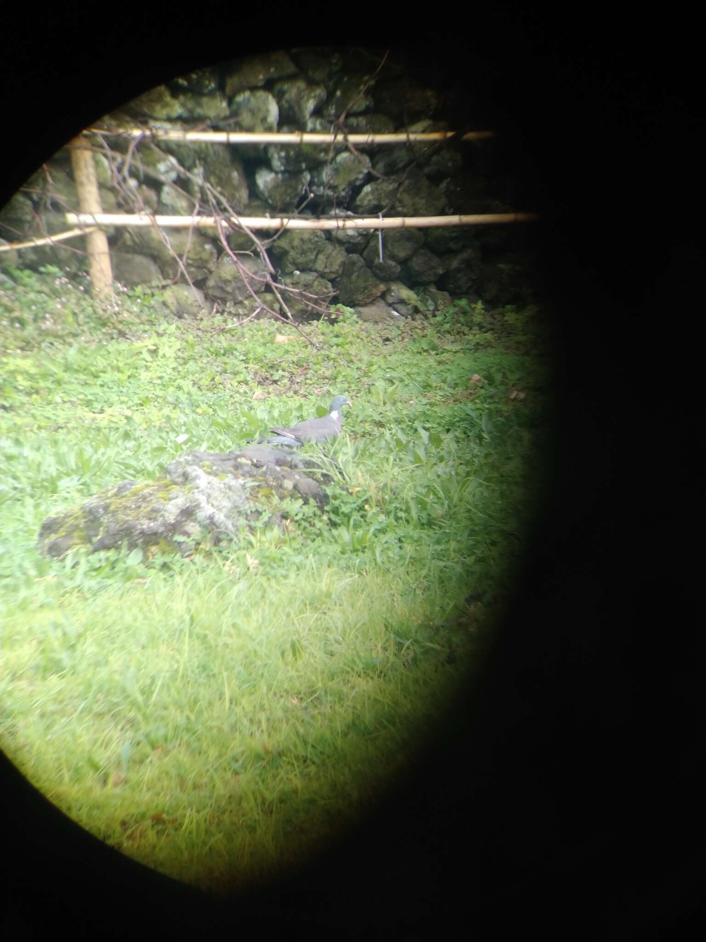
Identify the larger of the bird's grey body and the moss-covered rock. The moss-covered rock
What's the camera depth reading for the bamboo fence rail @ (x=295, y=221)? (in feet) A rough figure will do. 11 ft
